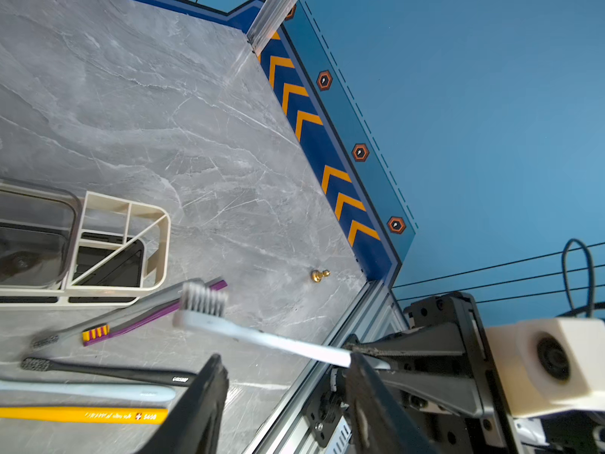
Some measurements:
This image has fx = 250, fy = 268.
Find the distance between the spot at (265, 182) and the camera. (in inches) Roughly 21.1 in.
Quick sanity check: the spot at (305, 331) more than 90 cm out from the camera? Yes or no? No.
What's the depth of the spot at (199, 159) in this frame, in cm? Roughly 43.8 cm.
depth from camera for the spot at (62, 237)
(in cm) Roughly 26.5 cm.
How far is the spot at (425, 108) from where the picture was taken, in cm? Roughly 55.7 cm.
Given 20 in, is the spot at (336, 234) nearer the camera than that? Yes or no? No.
